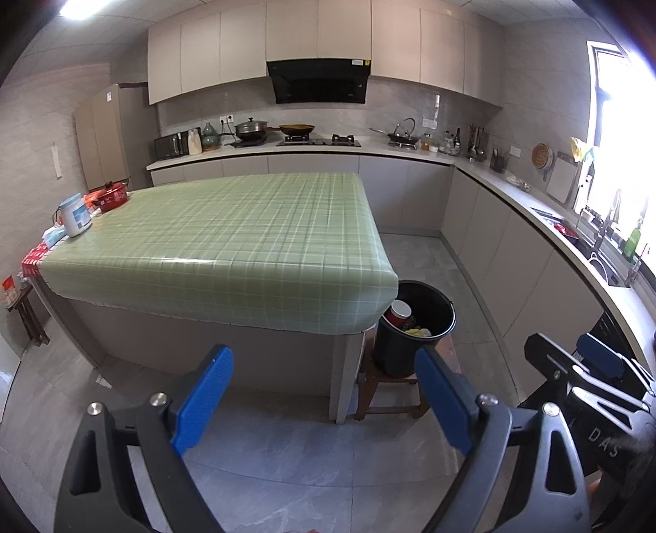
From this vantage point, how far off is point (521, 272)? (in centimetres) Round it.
Approximately 108 cm.

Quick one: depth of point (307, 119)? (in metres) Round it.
Its depth is about 2.15 m.

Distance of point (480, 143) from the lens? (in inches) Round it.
Point (480, 143) sits about 77 in away.

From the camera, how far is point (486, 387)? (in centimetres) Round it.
Depth: 110 cm.

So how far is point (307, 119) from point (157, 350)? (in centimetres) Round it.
approx 238 cm

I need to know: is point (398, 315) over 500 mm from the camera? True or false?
True.

